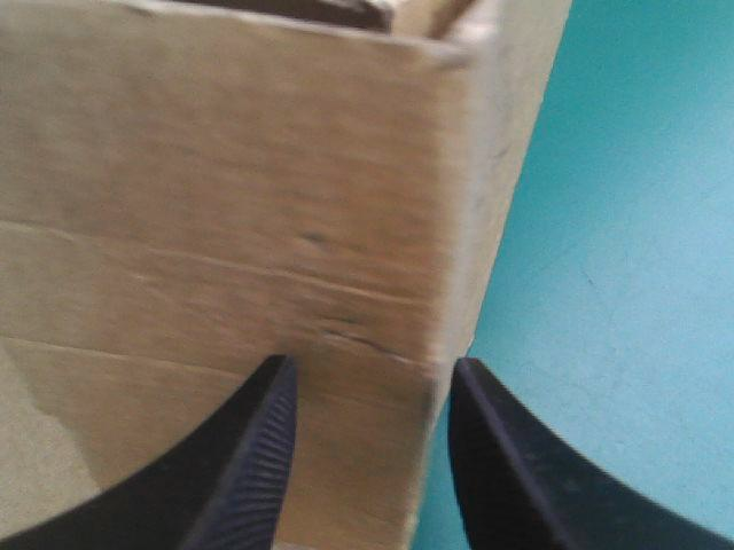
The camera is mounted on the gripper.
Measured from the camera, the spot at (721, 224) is 0.26 m away.
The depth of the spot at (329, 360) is 0.13 m.
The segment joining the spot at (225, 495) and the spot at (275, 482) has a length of 0.04 m.
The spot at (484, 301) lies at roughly 0.26 m from the camera.
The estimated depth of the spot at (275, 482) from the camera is 0.10 m.
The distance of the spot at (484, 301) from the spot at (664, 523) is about 0.20 m.
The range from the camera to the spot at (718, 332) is 0.24 m.
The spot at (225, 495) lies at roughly 0.07 m from the camera.
